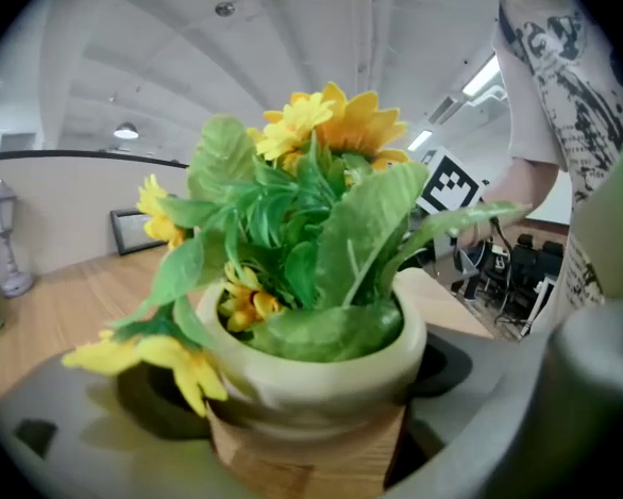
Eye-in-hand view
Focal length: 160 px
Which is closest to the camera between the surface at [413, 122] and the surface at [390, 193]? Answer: The surface at [390, 193]
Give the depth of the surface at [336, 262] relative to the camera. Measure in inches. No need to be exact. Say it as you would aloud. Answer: Three inches
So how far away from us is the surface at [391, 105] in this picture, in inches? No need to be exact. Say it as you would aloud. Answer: One hundred seven inches
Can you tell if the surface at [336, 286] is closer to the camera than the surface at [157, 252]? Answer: Yes
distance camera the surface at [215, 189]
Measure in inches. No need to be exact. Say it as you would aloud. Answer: Three inches
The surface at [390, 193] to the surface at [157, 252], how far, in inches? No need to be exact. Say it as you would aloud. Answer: Nineteen inches
